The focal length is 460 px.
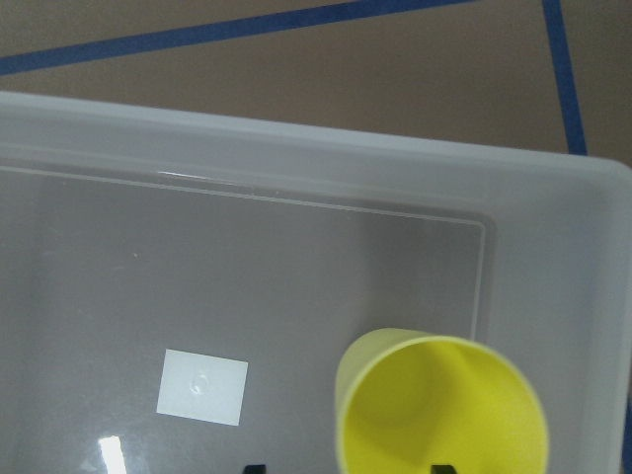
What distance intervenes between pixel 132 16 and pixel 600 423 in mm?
291

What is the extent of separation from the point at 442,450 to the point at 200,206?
174 millimetres

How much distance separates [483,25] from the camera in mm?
252

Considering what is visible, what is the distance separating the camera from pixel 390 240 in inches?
9.83

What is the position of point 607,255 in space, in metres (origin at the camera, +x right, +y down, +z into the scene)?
(0.103, 0.005, 0.161)

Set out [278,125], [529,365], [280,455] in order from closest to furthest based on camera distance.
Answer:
[278,125] < [529,365] < [280,455]

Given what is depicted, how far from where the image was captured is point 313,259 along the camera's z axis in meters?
0.25

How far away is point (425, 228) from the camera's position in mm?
250

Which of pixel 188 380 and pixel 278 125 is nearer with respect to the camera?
pixel 278 125

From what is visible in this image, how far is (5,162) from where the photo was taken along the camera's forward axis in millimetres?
250

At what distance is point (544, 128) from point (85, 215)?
25.5 cm

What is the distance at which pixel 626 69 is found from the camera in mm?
251

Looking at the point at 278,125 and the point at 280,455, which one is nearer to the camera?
the point at 278,125

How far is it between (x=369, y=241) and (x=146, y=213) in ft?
0.40

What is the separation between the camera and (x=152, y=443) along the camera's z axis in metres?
0.25

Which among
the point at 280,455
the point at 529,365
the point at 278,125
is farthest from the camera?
the point at 280,455

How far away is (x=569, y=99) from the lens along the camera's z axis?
25.1cm

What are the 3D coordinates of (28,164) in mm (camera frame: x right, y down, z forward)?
(-158, -41, 250)

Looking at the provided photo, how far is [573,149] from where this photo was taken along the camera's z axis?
251 millimetres

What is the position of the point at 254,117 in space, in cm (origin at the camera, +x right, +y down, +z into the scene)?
(-3.4, -6.7, 25.1)

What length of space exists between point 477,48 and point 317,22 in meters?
0.09

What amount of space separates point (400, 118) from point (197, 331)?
0.526 ft

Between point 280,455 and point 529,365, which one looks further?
point 280,455
